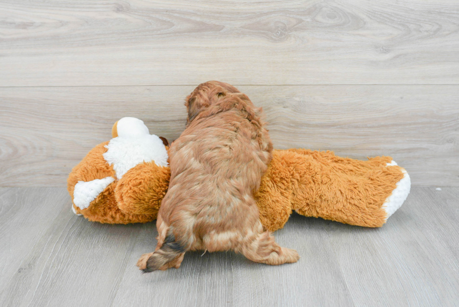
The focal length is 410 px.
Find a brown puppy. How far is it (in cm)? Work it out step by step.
Position in the image: (216, 182)
Opposite edges: (207, 250), (227, 84)
Size in the image = sqrt((227 - 207)^2 + (250 - 84)^2) = 167 px
Real size: about 25.3 cm
Depth = focal length * real size / size in the image = 410 * 25.3 / 167 = 62.1 cm
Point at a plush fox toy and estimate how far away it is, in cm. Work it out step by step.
Position in the image: (280, 190)
Opposite edges: (70, 175), (409, 190)
Size in the image = sqrt((409 - 70)^2 + (190 - 175)^2) = 339 px
Real size: about 59.9 cm
Depth = focal length * real size / size in the image = 410 * 59.9 / 339 = 72.4 cm
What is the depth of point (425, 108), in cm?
81.2
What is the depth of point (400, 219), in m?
0.770
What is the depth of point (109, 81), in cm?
79.5
